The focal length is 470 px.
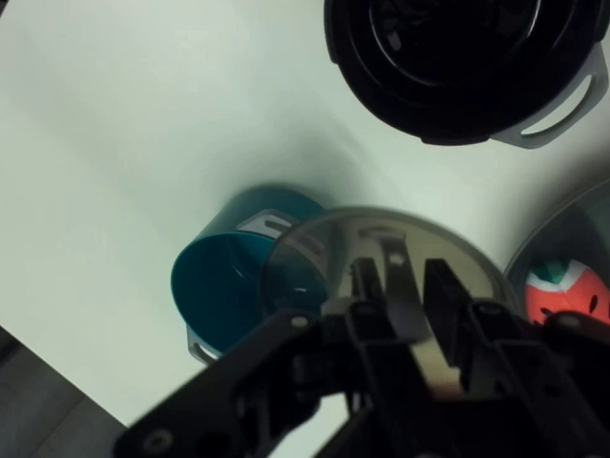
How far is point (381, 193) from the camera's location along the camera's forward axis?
34.8 cm

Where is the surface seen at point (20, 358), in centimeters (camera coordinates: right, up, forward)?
(-64.0, -29.1, 105.7)

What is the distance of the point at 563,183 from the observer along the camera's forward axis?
31.3 centimetres

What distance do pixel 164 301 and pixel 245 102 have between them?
0.224 m

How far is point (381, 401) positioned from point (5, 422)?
3.803ft

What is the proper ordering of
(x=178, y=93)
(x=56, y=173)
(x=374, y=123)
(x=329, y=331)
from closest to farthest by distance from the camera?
(x=329, y=331) → (x=374, y=123) → (x=178, y=93) → (x=56, y=173)

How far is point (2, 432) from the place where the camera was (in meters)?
0.968

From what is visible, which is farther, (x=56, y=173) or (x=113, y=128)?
(x=56, y=173)

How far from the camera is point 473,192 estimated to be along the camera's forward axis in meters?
0.331

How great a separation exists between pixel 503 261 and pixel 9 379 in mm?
1082

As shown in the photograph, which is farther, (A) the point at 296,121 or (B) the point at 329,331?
(A) the point at 296,121

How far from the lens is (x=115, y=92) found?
1.171 ft

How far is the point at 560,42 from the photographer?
0.247 metres

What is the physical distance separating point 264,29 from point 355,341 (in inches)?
10.14

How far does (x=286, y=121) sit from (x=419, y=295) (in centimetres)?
20.4

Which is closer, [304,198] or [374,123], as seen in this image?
[374,123]

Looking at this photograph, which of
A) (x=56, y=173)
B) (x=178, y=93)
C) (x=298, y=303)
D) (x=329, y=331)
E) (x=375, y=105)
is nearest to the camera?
(x=329, y=331)

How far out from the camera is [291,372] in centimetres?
11.6

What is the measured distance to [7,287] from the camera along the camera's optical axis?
1.655 feet

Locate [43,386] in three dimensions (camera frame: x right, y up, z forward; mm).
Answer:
(-588, -354, 1059)

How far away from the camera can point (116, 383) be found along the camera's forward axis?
1.800 ft

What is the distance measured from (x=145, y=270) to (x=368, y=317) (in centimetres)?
36.2

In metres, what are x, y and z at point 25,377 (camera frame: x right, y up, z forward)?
(-0.620, -0.330, 1.045)
